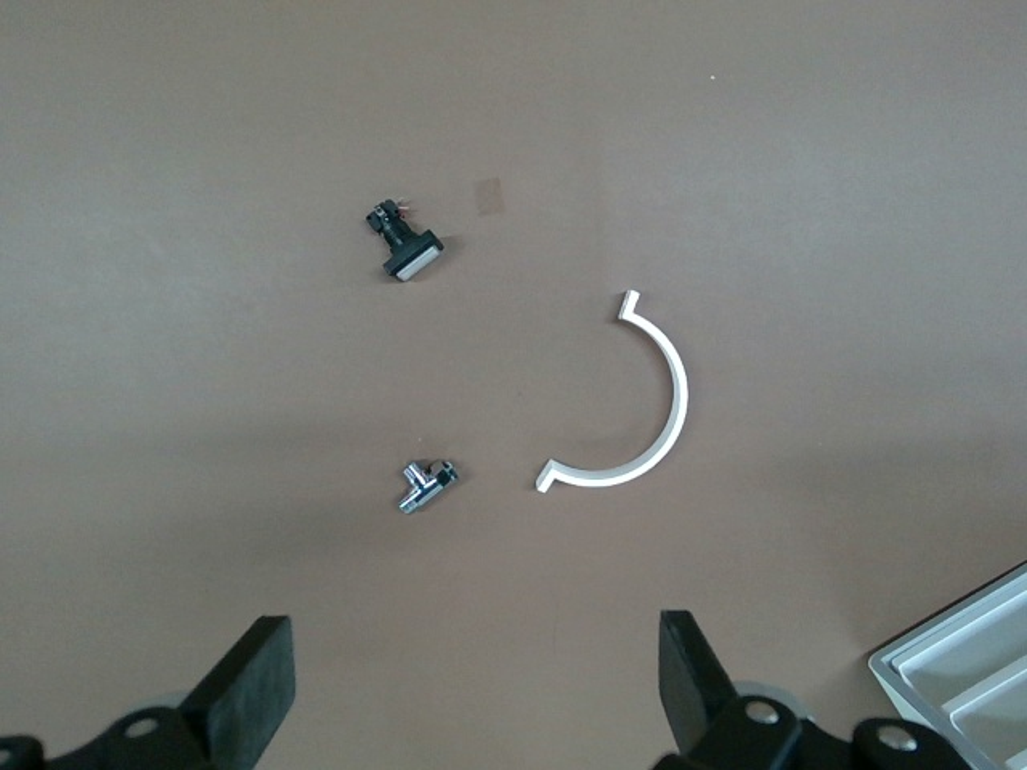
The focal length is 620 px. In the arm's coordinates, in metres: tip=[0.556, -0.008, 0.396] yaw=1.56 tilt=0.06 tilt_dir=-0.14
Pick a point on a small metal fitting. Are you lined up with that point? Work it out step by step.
Small metal fitting: pixel (429, 482)
Going straight down, the gripper lands at: (510, 397)
Error right in the picture ~ -0.073 m
Error up in the picture ~ -0.073 m
Picture right, in the arm's axes = (cos(yaw), sin(yaw)) = (cos(1.56), sin(1.56)) = (0.011, 1.000)
Picture up, in the arm's axes = (-sin(yaw), cos(yaw)) = (-1.000, 0.011)
Move = error right * picture right + error up * picture up = -0.073 * (0.011, 1.000) + (-0.073) * (-1.000, 0.011) = (0.072, -0.074) m
New position = tip + move = (0.556, -0.008) + (0.072, -0.074) = (0.628, -0.082) m
Length of the move = sqrt(0.072**2 + (-0.074)**2) = 0.103 m
Lined up (within 0.02 m)? 0.103 >= 0.02, so no
